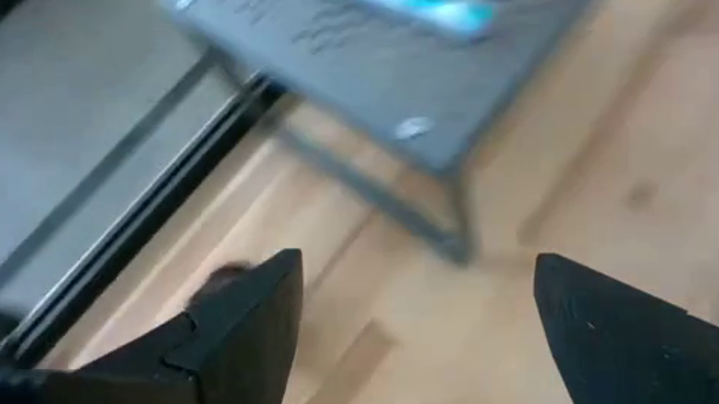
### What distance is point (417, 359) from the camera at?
304 mm.

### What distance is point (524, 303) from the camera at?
300 mm.

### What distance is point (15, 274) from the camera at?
1554 mm.

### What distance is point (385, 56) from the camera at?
230 mm.

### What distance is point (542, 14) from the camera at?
220 mm.

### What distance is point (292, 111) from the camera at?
411 mm.

